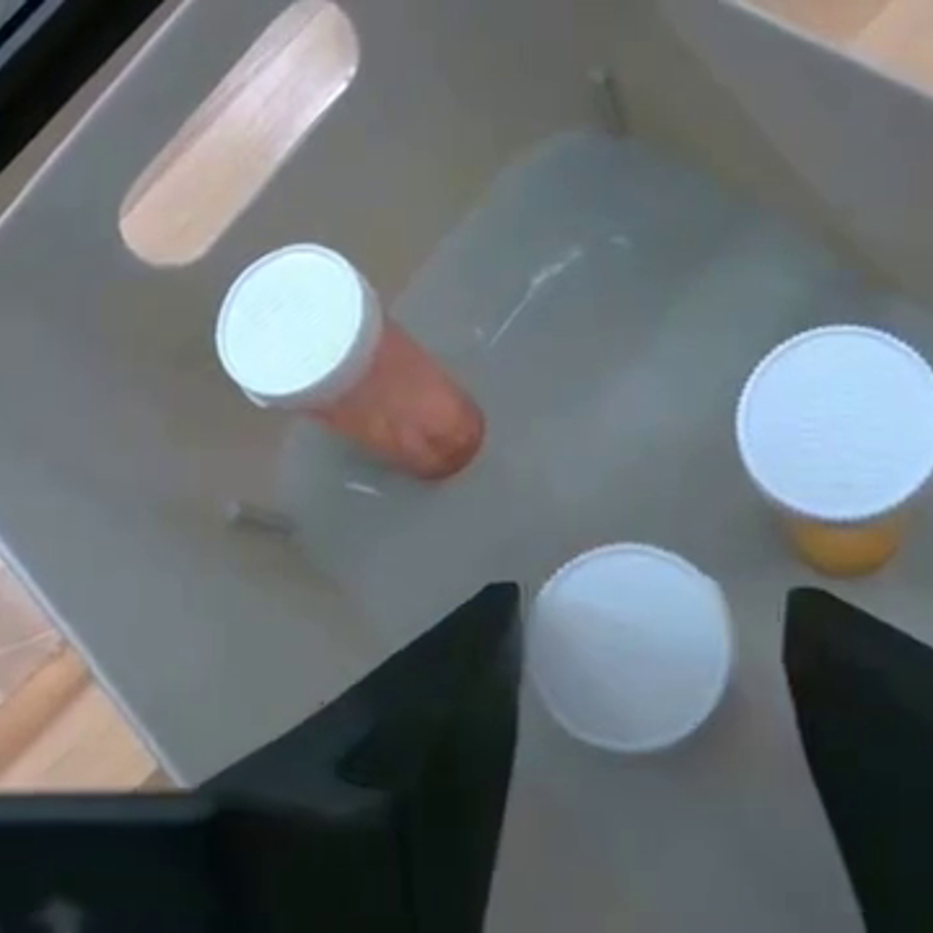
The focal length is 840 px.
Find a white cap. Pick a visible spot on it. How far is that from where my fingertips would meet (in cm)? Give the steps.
Where the fingertips would meet: at (658, 620), depth ≈ 11.0 cm
White cap: at (299, 325), depth ≈ 13.6 cm
Forward = object depth − fingertip depth = 13.6 − 11.0 = 2.6 cm
Right of the fingertips ≈ -5.6 cm
Down from the fingertips ≈ -4.3 cm
Total distance = √(forward² + right² + down²) = √(2.6² + (-5.6)² + (-4.3)²) = 7.5 cm
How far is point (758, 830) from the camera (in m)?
0.16
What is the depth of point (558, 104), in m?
0.19
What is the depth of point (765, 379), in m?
0.12
